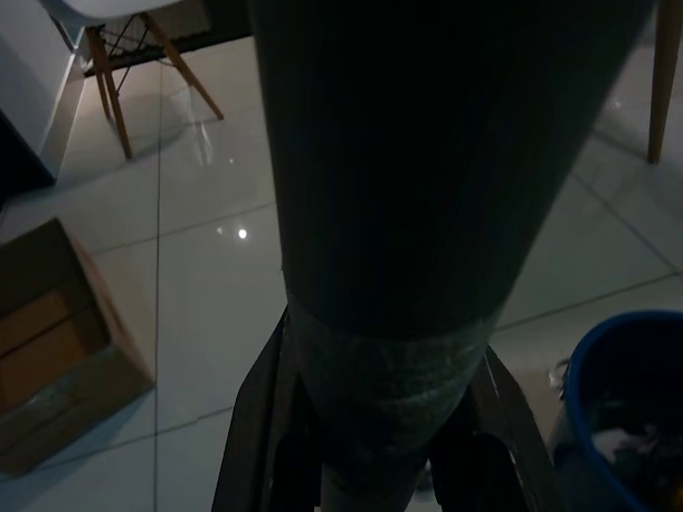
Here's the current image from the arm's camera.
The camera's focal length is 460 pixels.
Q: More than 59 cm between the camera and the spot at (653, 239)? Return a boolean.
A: True
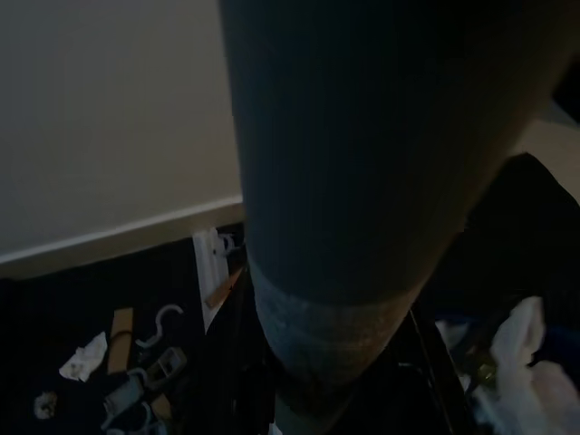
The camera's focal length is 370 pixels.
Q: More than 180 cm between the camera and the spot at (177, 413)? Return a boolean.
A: False
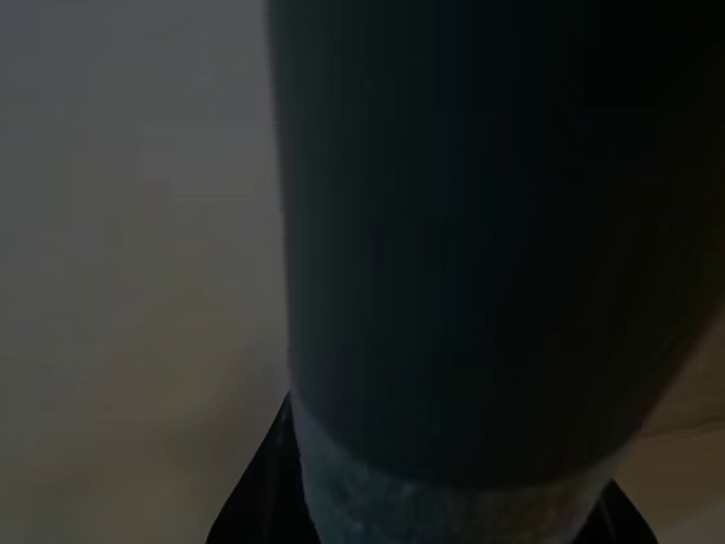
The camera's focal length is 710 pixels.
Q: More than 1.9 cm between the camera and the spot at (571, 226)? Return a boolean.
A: True
